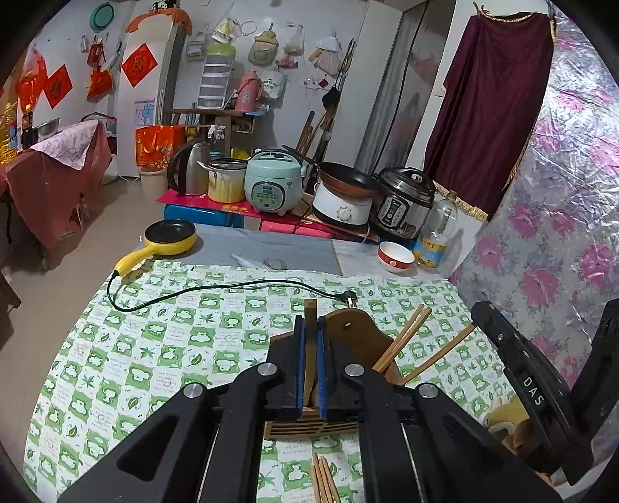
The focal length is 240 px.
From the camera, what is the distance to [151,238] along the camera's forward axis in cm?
52.1

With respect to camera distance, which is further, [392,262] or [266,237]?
[266,237]

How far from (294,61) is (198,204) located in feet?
5.936

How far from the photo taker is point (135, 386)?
0.248 metres

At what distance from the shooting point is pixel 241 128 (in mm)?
1705

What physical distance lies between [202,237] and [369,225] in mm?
624

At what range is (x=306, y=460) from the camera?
0.774ft

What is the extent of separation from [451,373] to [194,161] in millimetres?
1038

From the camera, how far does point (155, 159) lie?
141.5cm

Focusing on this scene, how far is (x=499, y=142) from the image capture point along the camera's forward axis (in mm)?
514

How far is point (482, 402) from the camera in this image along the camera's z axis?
0.334m

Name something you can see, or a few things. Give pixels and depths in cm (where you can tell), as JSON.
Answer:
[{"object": "single flat wooden stick", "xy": [310, 309]}, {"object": "holder", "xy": [359, 335], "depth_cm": 24.0}, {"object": "counter", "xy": [154, 348], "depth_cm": 31.4}]

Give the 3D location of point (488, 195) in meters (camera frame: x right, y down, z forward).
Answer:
(0.540, -0.207, 0.552)

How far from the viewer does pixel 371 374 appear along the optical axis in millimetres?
74

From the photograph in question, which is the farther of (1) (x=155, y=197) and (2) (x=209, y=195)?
(1) (x=155, y=197)

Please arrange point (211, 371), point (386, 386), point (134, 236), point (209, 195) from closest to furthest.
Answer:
point (386, 386) < point (211, 371) < point (209, 195) < point (134, 236)

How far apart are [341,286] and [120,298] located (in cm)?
51.1

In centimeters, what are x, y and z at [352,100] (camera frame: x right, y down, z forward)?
(36.9, -143.6, 172.0)
